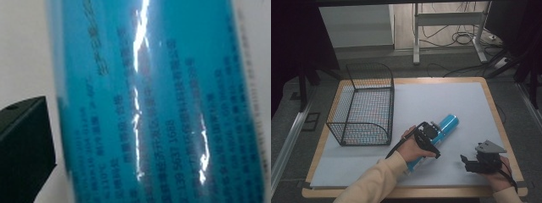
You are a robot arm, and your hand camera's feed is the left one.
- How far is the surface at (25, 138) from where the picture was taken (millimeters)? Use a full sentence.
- Looking through the camera, the surface at (25, 138) is about 82 mm away.
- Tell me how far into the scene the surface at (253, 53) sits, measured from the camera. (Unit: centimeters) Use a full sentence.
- The range from the camera to the surface at (253, 53) is 11.9 cm.
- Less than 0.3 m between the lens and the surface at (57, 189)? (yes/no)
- yes
